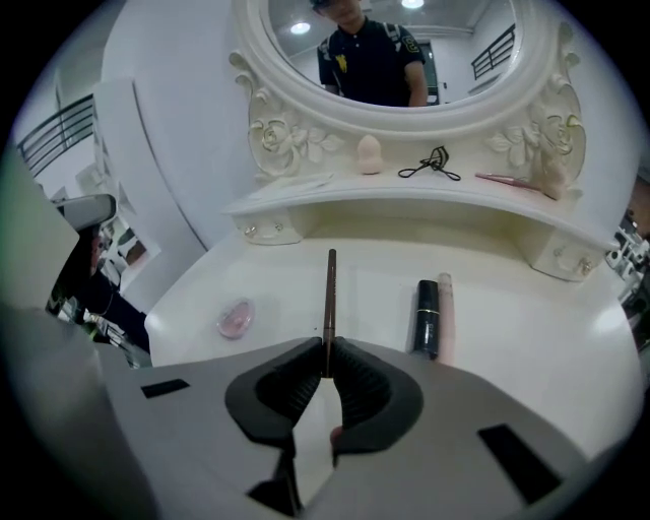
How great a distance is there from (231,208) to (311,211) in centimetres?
16.4

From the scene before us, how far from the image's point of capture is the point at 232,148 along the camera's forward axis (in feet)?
1.148

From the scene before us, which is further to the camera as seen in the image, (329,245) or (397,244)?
(329,245)

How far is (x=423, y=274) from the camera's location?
171mm

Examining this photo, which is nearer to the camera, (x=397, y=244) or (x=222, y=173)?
(x=397, y=244)

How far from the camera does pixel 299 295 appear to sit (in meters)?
0.192

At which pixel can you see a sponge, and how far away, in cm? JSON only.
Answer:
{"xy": [368, 155], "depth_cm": 20.0}

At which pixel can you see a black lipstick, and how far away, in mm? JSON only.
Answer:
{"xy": [427, 316], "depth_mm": 115}

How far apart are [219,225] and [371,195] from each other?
76.1cm

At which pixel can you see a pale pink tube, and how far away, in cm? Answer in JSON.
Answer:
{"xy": [444, 295], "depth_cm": 13.0}

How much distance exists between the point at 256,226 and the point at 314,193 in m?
0.148

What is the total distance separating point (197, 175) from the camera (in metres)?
0.478

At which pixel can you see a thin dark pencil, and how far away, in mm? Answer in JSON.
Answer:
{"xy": [331, 289], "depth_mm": 143}

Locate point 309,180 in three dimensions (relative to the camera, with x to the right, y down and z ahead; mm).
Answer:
(-34, -146, 254)

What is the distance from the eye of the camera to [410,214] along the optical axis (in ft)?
0.844

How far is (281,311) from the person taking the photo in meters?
0.178

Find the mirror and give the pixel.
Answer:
(407,51)

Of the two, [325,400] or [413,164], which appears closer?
[325,400]

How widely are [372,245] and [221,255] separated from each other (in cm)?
34.4

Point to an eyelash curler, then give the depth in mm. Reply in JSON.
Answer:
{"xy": [431, 161], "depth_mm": 181}

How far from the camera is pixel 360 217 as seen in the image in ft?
0.997

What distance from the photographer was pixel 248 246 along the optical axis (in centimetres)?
32.7

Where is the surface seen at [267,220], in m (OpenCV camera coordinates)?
(-0.109, -0.074, 0.260)
